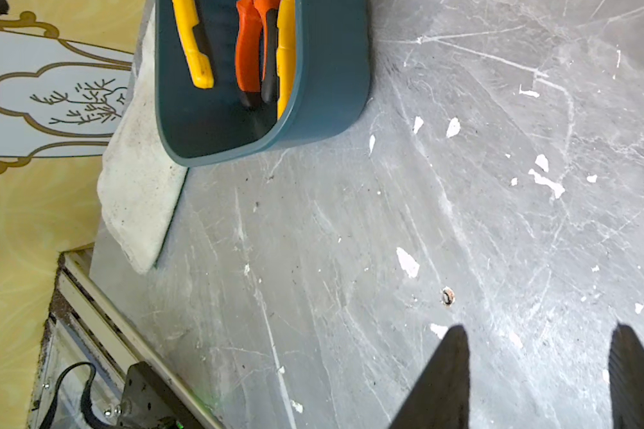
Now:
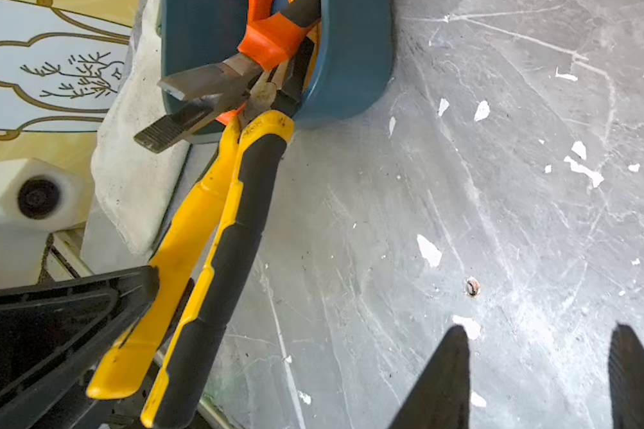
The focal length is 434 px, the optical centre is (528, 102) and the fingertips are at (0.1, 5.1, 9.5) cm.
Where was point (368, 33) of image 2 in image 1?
[345, 56]
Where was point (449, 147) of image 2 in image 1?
[424, 163]
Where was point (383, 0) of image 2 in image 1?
[361, 24]
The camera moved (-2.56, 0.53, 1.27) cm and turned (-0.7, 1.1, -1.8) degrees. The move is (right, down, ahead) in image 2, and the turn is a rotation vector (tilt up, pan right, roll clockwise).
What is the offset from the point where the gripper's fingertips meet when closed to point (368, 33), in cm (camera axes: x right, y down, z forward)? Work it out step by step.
In image 1: (345, 56)
Lens distortion: small
With the camera's turn undone = (345, 56) rotated by (0.7, -1.1, 1.8) degrees = (336, 44)
Parallax in x = 336 - 368 = -32 px
Pixels from centre = 336 - 528 = -192 px
Depth = (focal length * move right - pixels from centre * move ahead) / parallax = (434 * (-2.56) - (-192) * 1.27) / (-32) = (-1111.04 - (-243.84)) / (-32) = -867.2 / (-32) = 27.1 cm
Right of the camera: about -10.0 cm
Down from the camera: about -4.1 cm
From the fingertips = (right, down, depth) - fingertips = (-10.0, -4.1, 27.1) - (0.1, 5.1, 9.5) = (-10.1, -9.2, 17.6) cm
Would the fingertips close on that exact spot? no
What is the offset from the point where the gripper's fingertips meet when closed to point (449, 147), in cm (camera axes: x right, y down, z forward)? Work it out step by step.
In image 1: (424, 163)
Lens distortion: small
With the camera's turn undone = (424, 163) rotated by (0.7, -1.1, 1.8) degrees = (414, 154)
Parallax in x = 414 - 449 = -35 px
Pixels from centre = 414 - 528 = -114 px
Depth = (focal length * move right - pixels from centre * move ahead) / parallax = (434 * (-2.56) - (-114) * 1.27) / (-35) = (-1111.04 - (-144.78)) / (-35) = -966.26 / (-35) = 27.6 cm
Right of the camera: about -5.0 cm
Down from the camera: about 2.6 cm
From the fingertips = (right, down, depth) - fingertips = (-5.0, 2.6, 27.6) - (0.1, 5.1, 9.5) = (-5.1, -2.5, 18.1) cm
Would the fingertips close on that exact spot? no
